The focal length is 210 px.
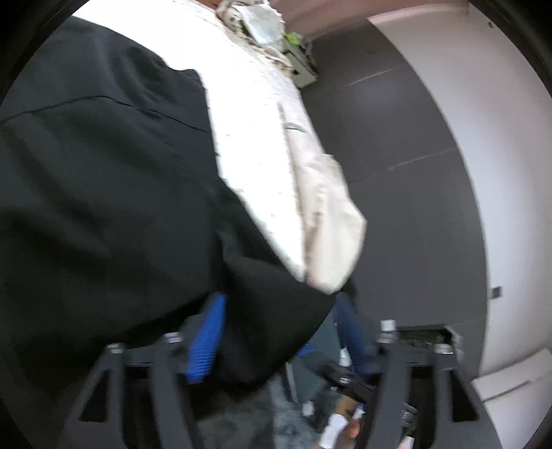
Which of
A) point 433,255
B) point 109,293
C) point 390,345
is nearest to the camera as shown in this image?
point 390,345

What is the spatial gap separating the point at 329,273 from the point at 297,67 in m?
1.51

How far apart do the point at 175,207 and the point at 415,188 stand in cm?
130.5

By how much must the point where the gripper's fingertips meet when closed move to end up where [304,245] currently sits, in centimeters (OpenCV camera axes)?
(4.6, -2.6, 21.8)

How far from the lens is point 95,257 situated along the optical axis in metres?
0.11

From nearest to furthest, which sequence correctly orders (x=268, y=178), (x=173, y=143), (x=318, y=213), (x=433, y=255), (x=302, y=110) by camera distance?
(x=173, y=143), (x=268, y=178), (x=318, y=213), (x=302, y=110), (x=433, y=255)

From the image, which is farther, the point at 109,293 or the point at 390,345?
the point at 109,293

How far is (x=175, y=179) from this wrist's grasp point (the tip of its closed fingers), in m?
0.14

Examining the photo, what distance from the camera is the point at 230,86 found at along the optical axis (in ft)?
0.97

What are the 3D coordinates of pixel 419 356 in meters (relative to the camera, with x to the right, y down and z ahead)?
(0.056, 0.046, 0.061)

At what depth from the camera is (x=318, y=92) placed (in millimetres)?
1314

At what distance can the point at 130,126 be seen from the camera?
0.14 m

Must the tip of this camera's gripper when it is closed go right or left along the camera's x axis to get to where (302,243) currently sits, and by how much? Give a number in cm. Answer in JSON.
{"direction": "right", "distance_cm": 4.1}

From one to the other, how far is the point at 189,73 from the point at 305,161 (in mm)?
270

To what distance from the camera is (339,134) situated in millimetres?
1292

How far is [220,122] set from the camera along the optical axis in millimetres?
250

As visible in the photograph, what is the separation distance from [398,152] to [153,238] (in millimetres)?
1375

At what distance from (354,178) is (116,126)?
134.8 cm

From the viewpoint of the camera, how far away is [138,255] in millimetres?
131

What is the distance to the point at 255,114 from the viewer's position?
0.34 meters

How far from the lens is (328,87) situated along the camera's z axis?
1.26 meters

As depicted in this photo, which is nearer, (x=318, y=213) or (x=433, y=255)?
(x=318, y=213)

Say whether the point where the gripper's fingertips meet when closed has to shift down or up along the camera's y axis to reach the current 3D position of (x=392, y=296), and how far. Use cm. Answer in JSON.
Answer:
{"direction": "down", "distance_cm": 32.9}

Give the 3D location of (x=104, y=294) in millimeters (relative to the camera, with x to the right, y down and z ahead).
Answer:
(-120, 38, 109)

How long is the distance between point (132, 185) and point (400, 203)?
131.6cm

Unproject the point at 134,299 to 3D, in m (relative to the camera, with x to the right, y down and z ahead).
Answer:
(-0.101, 0.042, 0.121)
